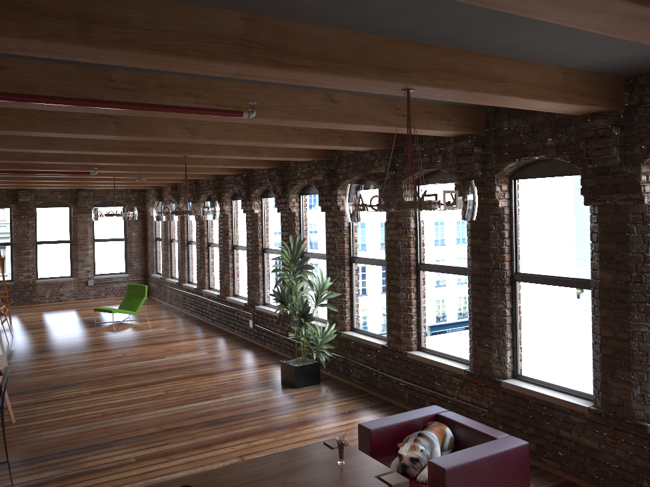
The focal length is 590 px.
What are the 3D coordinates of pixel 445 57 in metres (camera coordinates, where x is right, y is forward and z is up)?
(0.75, 3.60, 1.15)

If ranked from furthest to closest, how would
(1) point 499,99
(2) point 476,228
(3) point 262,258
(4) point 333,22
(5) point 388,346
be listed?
(3) point 262,258 → (5) point 388,346 → (2) point 476,228 → (1) point 499,99 → (4) point 333,22

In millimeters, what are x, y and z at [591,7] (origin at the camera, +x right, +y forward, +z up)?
(996, 2162, 883)

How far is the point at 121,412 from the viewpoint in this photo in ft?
24.0

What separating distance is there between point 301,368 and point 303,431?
1614mm

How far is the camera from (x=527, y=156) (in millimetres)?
5388

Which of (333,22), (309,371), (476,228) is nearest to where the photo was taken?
(333,22)

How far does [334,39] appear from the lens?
3186 millimetres

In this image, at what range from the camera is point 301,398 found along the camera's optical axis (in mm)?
7668

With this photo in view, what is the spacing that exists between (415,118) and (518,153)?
3.39 ft

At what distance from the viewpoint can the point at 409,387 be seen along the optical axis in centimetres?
713

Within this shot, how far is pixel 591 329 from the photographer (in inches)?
204

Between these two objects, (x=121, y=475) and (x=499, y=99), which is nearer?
(x=499, y=99)

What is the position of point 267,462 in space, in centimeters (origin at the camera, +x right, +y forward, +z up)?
(-42, 443, -160)

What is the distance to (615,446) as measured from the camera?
16.0ft

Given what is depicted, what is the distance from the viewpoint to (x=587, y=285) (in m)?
5.17

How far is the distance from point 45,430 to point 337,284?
402 centimetres

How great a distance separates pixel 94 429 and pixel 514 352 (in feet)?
15.2

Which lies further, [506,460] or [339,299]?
[339,299]

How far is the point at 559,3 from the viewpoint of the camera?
2112mm

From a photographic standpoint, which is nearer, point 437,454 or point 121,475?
point 437,454

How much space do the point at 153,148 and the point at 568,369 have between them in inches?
201

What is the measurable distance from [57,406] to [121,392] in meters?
0.81
